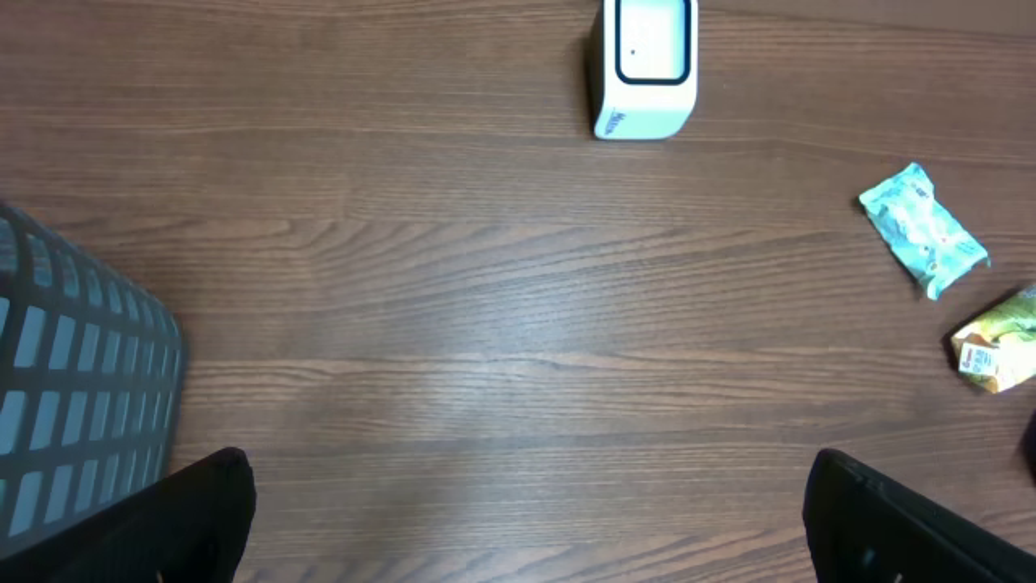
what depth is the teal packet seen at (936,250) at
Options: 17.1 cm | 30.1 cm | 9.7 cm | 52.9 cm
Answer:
52.9 cm
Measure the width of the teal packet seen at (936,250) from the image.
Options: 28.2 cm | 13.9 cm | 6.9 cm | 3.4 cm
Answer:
6.9 cm
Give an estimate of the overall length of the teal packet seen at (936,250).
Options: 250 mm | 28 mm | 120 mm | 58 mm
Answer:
120 mm
